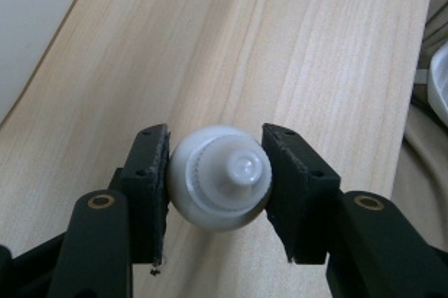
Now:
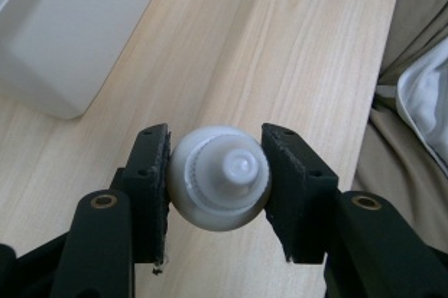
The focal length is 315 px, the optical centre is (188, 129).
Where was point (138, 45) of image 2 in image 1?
[79, 28]
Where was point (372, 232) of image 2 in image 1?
on the gripper
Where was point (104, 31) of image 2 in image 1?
[7, 5]
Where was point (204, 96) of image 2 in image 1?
[175, 101]
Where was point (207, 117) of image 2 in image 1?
[180, 133]
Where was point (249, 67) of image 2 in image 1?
[239, 58]
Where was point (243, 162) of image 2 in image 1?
moved
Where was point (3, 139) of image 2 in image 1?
out of view
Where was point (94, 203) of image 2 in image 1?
on the gripper
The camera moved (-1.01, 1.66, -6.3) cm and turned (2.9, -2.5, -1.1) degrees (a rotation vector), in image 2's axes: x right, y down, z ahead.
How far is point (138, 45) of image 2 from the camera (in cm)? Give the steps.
Same point in image 1: (79, 28)
Lens distortion: small
With the camera's turn undone = (79, 28) rotated by (-2.9, 2.5, 1.1) degrees = (97, 45)
Parallax in x = 97 - 138 = -41 px
Pixels from centre = 97 - 188 = -91 px
Depth = (focal length * move right - pixels from centre * move ahead) / parallax = (315 * (-1.01) - (-91) * (-6.3)) / (-41) = (-318.15 - 573.3) / (-41) = -891.45 / (-41) = 21.7 cm
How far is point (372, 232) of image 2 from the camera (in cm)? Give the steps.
Same point in image 1: it moves with the camera, so can't triangulate
Depth by eye ~ 5.9 cm
